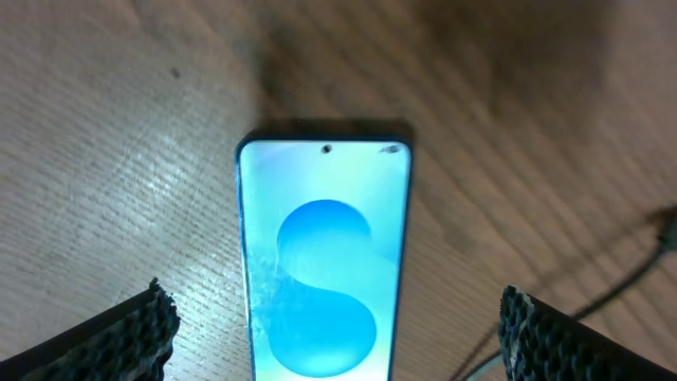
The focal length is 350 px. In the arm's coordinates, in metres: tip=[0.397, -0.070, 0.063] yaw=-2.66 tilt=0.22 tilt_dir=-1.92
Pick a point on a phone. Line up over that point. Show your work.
Phone: at (323, 266)
Spot straight below the gripper: (316, 224)
Gap right in the image ≈ 0.003 m
Gap up in the image ≈ -0.022 m
Image right, in the arm's axes = (cos(yaw), sin(yaw)) = (cos(-2.66), sin(-2.66)) = (-0.886, -0.463)
Image up, in the arm's axes = (-sin(yaw), cos(yaw)) = (0.463, -0.886)
Move = gap right × image right + gap up × image up = 0.003 × (-0.886, -0.463) + (-0.022) × (0.463, -0.886) = (-0.013, 0.018) m
New position = tip + move = (0.397, -0.070) + (-0.013, 0.018) = (0.384, -0.052) m
Distance to move = √((-0.013)² + 0.018²) = 0.022 m
Lined up already (within 0.02 m)? 0.022 ≥ 0.02, so no
